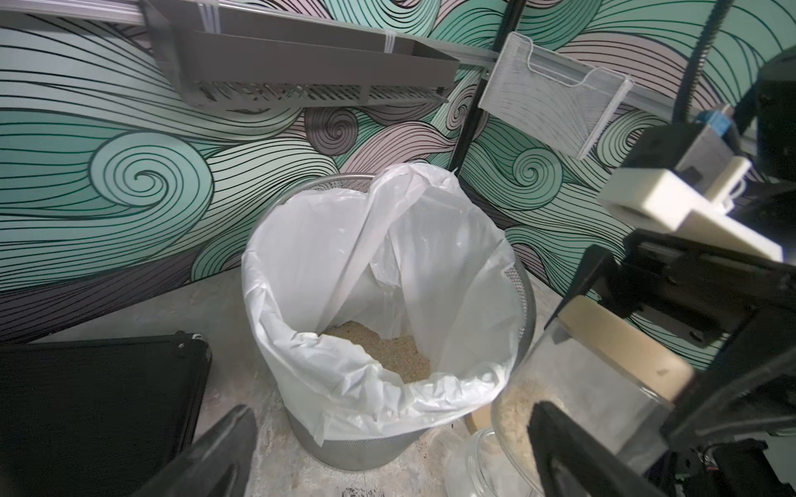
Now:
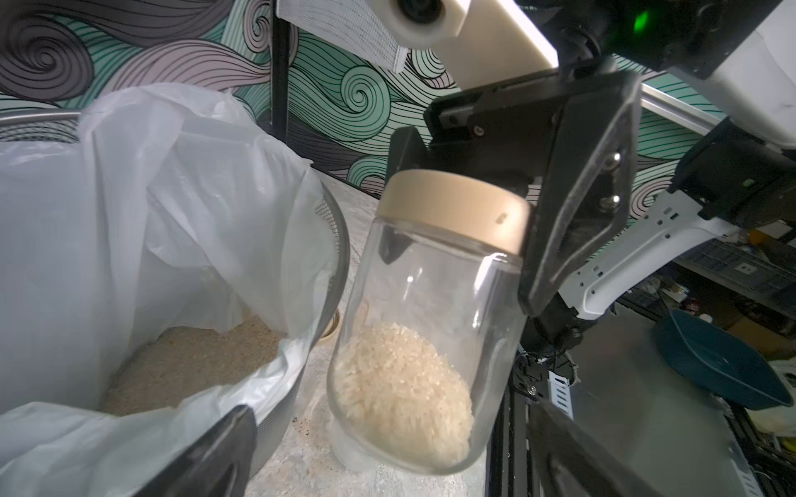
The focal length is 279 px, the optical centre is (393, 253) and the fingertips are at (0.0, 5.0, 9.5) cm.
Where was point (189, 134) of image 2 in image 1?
[425, 197]
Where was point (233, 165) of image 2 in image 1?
[444, 223]
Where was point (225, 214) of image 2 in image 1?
[425, 254]
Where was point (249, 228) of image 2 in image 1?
[436, 269]
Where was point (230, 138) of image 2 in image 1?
[450, 204]
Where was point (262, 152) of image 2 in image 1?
[469, 218]
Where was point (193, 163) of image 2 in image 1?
[419, 216]
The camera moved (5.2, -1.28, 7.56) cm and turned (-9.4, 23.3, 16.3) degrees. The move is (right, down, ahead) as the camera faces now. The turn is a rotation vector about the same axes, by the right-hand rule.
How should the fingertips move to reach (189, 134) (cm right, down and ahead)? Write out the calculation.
Same point in image 1: (425, 197)
Lens distortion: small
Without the rotation = (425, 197) rotated by (9.4, -23.3, -16.3) degrees = (283, 153)
Shift in x = 283 − 189 = 94 px
Pixels from centre = 283 − 393 = -110 px
Depth = (focal length × move right − pixels from centre × move ahead) / shift = (279 × 5.2 − (-110) × 7.56) / 94 = (1450.8 − (-831.6)) / 94 = 2282.4 / 94 = 24.3 cm
Right of the camera ≈ -17.8 cm
Down from the camera ≈ -9.8 cm
From the fingertips = (right, down, depth) − fingertips = (-17.8, -9.8, 24.3) − (0.0, 5.0, 9.5) = (-17.8, -14.8, 14.8) cm
Between the fingers? no
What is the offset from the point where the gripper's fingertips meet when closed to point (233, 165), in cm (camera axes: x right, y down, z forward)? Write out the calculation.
Same point in image 1: (444, 223)
Lens distortion: small
Without the rotation = (444, 223) rotated by (9.4, -23.3, -16.3) degrees = (312, 177)
Shift in x = 312 − 233 = 79 px
Pixels from centre = 312 − 393 = -81 px
Depth = (focal length × move right − pixels from centre × move ahead) / shift = (279 × 5.2 − (-81) × 7.56) / 79 = (1450.8 − (-612.36)) / 79 = 2063.16 / 79 = 26.1 cm
Right of the camera ≈ -15.0 cm
Down from the camera ≈ -7.7 cm
From the fingertips = (right, down, depth) − fingertips = (-15.0, -7.7, 26.1) − (0.0, 5.0, 9.5) = (-15.0, -12.7, 16.6) cm
Between the fingers? no
